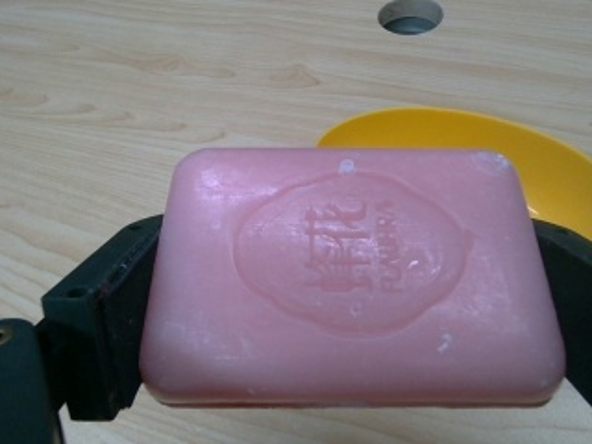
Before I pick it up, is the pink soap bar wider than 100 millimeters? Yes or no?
No
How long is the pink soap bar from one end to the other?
About 70 millimeters
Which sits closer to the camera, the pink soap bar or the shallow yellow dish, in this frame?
The pink soap bar
